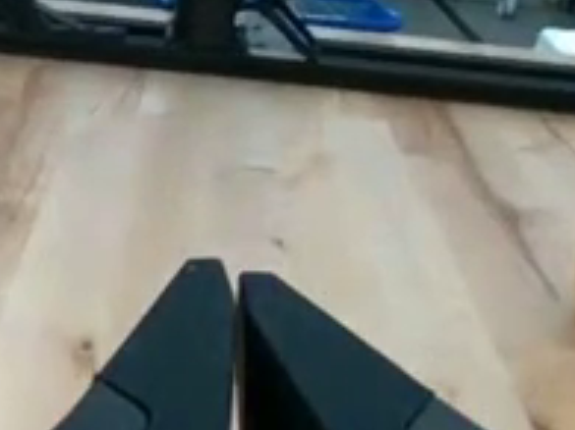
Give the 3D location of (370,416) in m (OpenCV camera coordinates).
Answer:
(0.006, 0.015, 0.073)

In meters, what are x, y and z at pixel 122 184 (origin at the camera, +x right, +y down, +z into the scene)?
(-0.096, -0.018, 0.543)

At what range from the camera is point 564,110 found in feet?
2.547

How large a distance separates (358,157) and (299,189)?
0.247 ft

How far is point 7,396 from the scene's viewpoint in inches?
14.19

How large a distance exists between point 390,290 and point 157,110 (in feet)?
0.810

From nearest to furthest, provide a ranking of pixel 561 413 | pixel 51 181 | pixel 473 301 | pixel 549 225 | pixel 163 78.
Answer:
pixel 561 413 → pixel 473 301 → pixel 51 181 → pixel 549 225 → pixel 163 78

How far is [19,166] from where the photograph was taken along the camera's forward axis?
543 mm

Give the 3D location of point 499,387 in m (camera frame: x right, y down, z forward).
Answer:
(0.088, 0.072, 0.426)

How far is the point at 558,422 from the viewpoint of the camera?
40.9 centimetres

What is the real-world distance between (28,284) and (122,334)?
57 millimetres

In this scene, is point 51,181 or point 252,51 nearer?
point 51,181

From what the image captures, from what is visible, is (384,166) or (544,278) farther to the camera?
(384,166)

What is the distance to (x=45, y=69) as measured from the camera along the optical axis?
69.9 centimetres

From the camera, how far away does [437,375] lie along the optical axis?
0.424m

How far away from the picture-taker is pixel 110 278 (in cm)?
45.0

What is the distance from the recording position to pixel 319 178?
594 millimetres

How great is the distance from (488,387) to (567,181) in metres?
0.261

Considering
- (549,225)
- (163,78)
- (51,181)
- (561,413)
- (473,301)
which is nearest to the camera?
(561,413)

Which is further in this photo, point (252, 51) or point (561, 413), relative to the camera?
point (252, 51)

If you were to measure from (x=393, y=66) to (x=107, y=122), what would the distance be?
260mm

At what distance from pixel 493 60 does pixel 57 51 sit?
36.0cm

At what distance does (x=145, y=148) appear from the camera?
0.596 m
